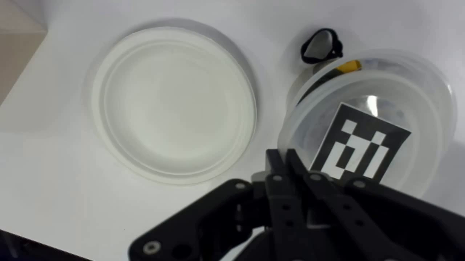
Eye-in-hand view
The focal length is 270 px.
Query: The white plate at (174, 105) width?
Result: Maybe 5.8 inches.
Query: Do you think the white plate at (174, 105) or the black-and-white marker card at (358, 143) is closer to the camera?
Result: That's the black-and-white marker card.
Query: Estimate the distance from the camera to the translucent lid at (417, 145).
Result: Its depth is about 6.9 inches.
